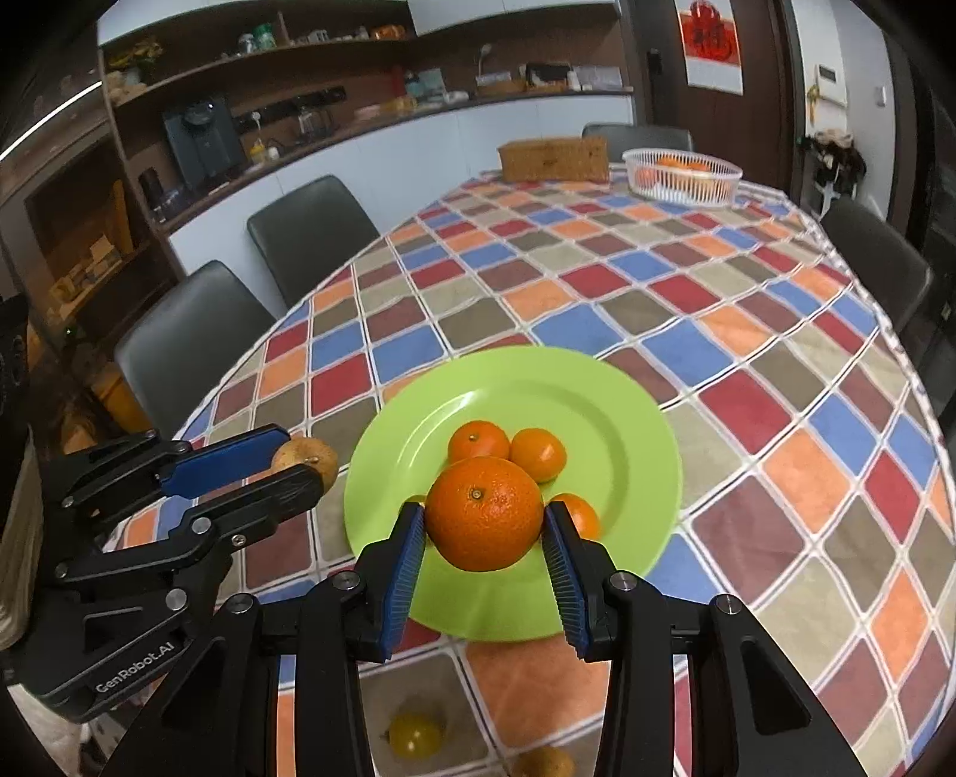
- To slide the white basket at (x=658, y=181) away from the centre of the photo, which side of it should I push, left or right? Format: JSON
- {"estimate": "left"}
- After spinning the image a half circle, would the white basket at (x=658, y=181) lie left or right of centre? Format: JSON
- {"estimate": "left"}
